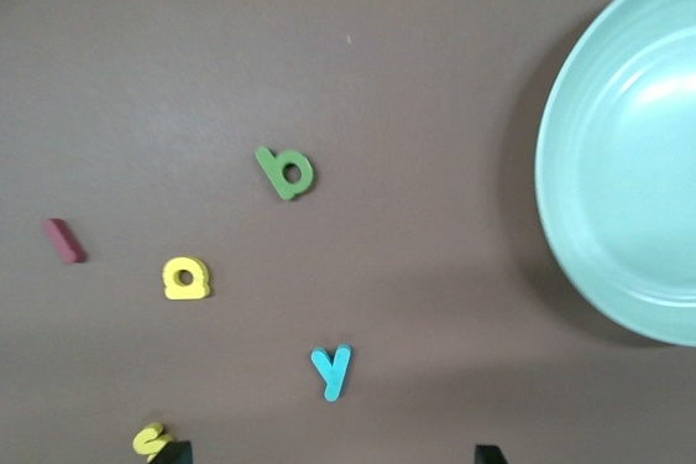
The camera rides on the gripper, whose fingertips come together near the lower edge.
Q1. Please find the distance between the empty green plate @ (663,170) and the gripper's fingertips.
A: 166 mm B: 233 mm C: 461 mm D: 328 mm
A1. B: 233 mm

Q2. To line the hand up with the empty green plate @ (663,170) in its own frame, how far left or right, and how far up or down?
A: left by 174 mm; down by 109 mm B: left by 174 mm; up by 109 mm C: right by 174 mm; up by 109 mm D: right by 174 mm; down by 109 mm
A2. C: right by 174 mm; up by 109 mm

